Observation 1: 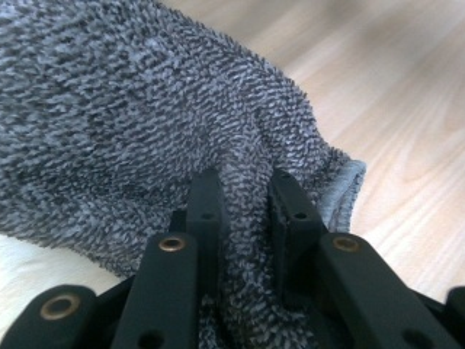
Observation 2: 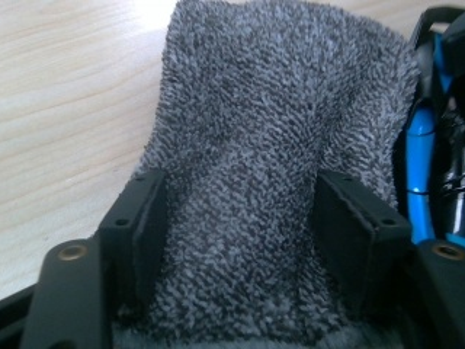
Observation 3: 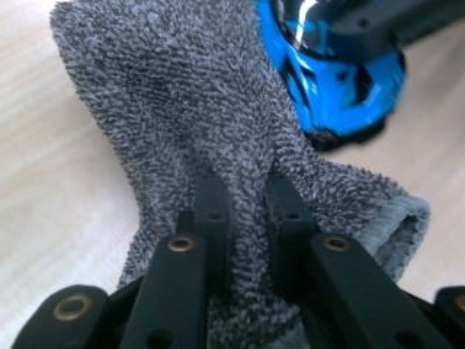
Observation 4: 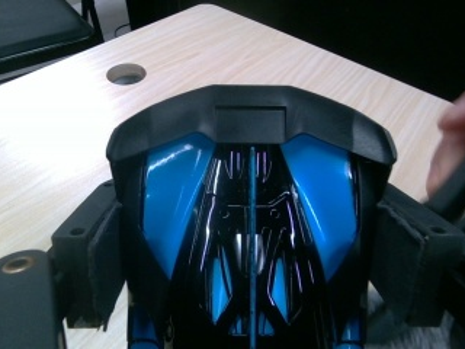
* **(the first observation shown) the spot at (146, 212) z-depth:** 88 millimetres
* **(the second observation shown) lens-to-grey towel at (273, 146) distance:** 90 millimetres
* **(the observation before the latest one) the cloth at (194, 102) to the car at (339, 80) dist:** 73 millimetres
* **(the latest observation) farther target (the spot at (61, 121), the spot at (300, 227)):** the spot at (61, 121)
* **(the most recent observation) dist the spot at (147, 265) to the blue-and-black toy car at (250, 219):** 28 millimetres
